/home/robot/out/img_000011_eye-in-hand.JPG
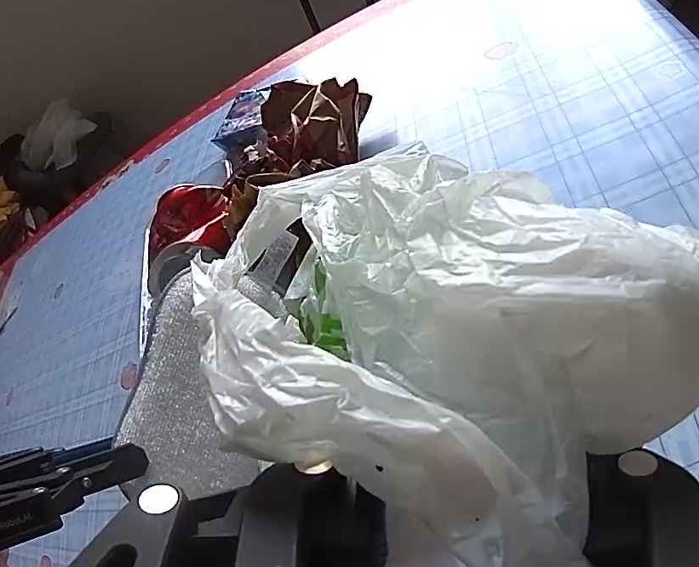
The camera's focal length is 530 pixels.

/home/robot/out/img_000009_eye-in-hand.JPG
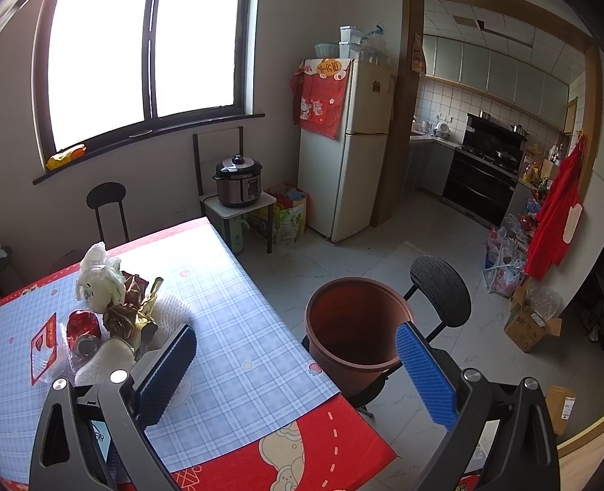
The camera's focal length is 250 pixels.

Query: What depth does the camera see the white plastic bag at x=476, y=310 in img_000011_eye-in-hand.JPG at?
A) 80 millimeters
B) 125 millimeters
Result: A
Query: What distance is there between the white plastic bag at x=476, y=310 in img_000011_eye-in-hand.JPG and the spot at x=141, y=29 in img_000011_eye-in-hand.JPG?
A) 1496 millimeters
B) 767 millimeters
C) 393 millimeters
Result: A
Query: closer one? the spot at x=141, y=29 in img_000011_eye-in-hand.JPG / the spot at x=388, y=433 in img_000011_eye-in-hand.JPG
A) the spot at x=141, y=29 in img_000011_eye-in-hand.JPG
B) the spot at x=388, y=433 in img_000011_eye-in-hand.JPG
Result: B
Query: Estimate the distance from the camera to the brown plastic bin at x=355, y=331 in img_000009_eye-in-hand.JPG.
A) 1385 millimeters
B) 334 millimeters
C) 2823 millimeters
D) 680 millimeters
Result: D
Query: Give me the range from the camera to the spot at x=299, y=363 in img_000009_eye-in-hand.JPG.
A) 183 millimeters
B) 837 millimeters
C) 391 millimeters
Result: C
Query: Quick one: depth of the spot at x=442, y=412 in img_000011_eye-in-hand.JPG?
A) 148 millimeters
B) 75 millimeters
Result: B
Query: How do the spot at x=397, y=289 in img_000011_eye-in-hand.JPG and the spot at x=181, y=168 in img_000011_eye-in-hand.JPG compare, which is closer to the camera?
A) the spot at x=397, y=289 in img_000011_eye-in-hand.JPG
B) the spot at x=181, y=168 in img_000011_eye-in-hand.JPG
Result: A
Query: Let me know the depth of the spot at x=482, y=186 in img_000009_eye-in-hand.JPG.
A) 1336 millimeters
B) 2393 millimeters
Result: B
